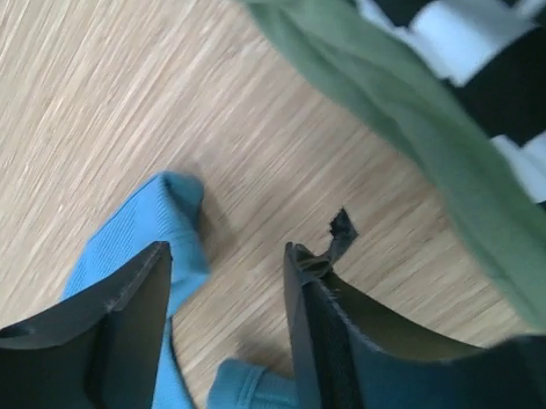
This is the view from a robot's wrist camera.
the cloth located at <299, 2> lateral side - Right
